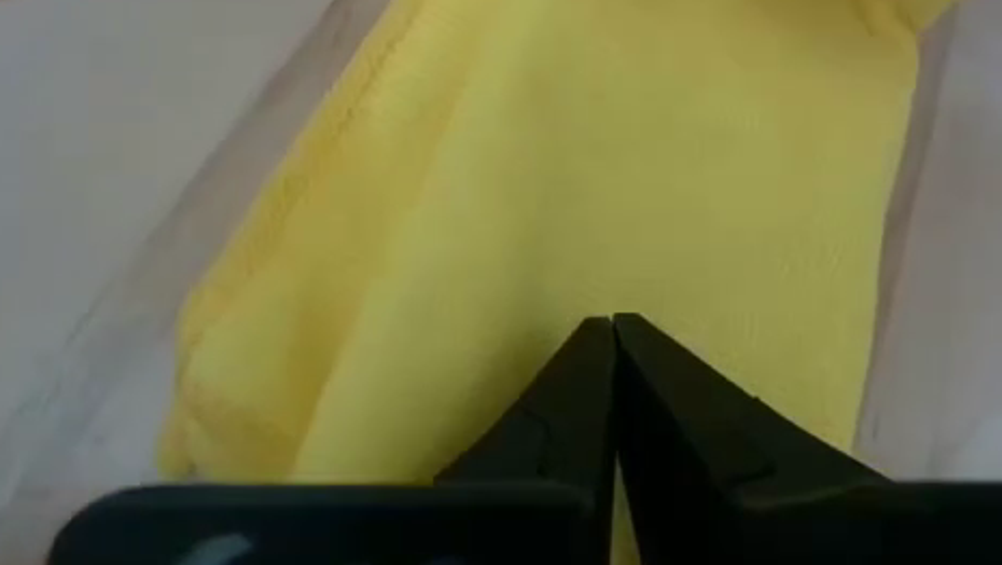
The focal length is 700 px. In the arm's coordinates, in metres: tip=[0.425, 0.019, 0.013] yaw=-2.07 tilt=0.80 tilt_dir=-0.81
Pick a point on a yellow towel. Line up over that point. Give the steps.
Yellow towel: at (628, 218)
Spot straight below the gripper: (573, 368)
Error right in the picture ≈ 0.008 m
Error up in the picture ≈ 0.026 m
Picture right, in the arm's axes = (cos(yaw), sin(yaw)) = (cos(-2.07), sin(-2.07)) = (-0.479, -0.878)
Picture up, in the arm's axes = (-sin(yaw), cos(yaw)) = (0.878, -0.479)
Move = error right × picture right + error up × picture up = 0.008 × (-0.479, -0.878) + 0.026 × (0.878, -0.479) = (0.019, -0.019) m
Goal = tip + move = (0.425, 0.019) + (0.019, -0.019) = (0.444, 0.000) m
Distance to move = √(0.019² + (-0.019)²) = 0.027 m
Already lined up (within 0.02 m)? 0.027 ≥ 0.02, so no
